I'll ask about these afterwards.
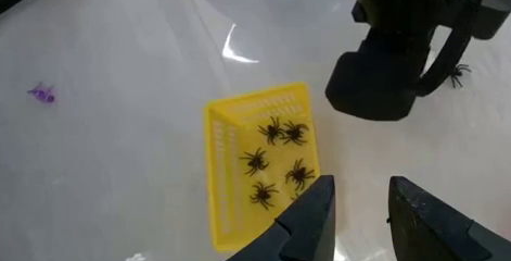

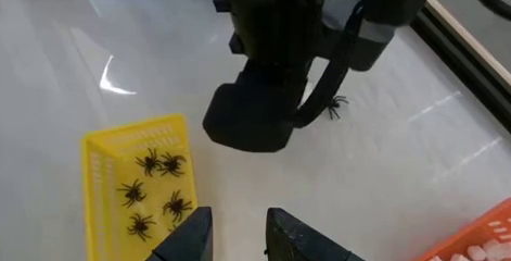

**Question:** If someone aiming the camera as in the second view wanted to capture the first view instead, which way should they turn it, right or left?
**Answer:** left

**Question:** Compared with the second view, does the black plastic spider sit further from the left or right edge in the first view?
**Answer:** left

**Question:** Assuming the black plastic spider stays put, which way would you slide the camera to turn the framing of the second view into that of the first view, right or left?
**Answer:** left

